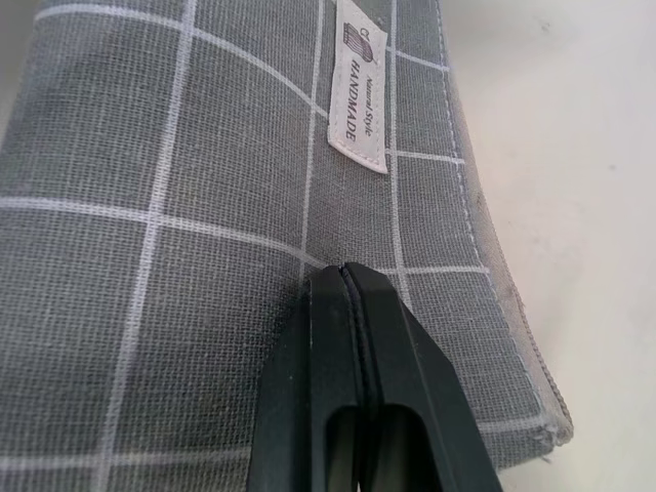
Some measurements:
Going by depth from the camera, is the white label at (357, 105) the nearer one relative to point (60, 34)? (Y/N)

N

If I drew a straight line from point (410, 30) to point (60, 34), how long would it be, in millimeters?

Roughly 106 millimeters.

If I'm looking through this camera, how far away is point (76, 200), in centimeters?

I'd estimate 7 centimeters.

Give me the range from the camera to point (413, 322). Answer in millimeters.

72 millimeters or so.

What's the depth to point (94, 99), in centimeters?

Estimated at 8 centimeters.

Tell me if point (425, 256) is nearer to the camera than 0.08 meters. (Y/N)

N

